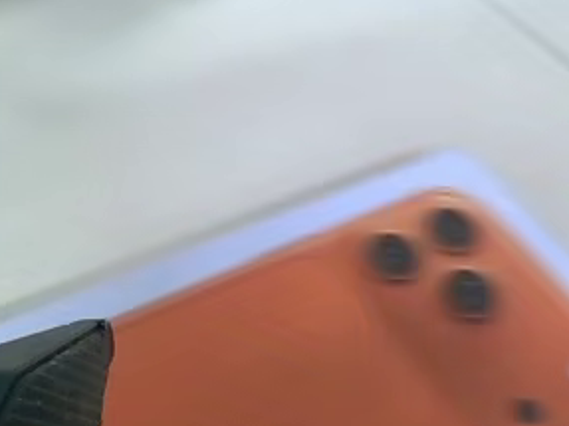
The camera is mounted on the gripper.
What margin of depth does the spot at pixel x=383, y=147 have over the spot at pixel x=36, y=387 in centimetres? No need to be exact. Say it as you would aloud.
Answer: eighteen centimetres
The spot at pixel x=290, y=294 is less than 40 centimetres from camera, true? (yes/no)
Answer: yes
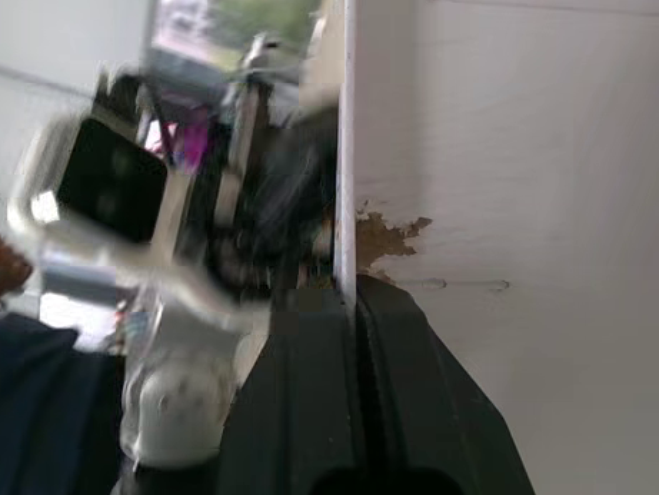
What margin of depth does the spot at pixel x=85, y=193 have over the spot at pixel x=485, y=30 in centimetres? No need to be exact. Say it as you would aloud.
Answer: five centimetres
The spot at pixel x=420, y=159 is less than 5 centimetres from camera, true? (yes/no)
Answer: no
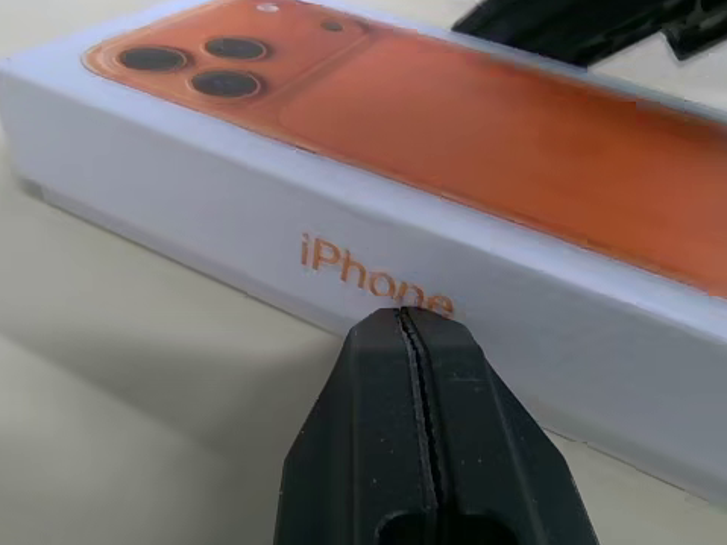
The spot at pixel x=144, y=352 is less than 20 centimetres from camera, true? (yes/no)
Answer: yes
